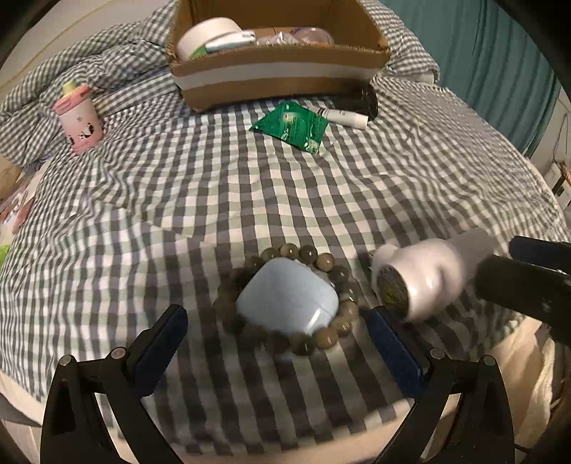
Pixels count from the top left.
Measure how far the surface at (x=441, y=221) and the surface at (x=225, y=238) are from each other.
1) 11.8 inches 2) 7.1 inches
2
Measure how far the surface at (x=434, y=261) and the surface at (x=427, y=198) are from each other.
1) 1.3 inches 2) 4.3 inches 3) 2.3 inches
2
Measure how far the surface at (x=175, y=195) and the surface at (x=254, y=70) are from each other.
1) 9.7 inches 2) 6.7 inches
2
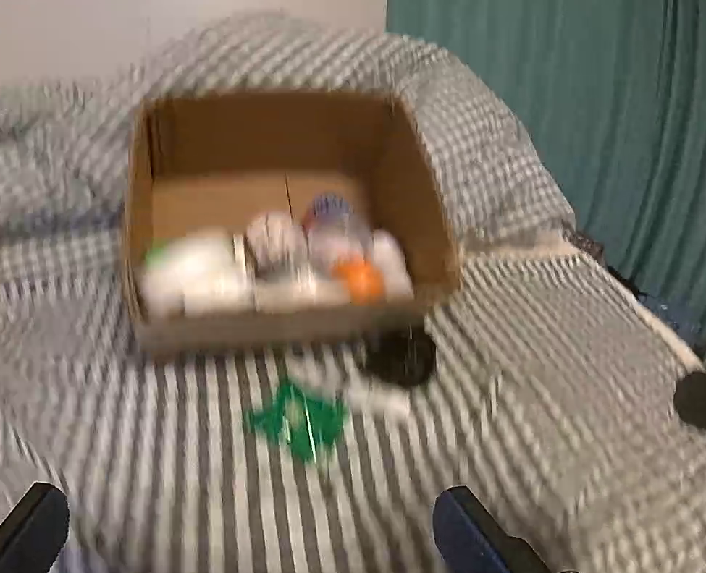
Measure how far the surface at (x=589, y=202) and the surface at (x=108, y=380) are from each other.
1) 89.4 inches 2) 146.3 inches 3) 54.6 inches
1
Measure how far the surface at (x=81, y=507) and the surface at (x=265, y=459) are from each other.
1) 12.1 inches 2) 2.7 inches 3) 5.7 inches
3
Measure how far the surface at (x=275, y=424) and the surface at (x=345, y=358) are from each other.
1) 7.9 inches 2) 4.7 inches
2
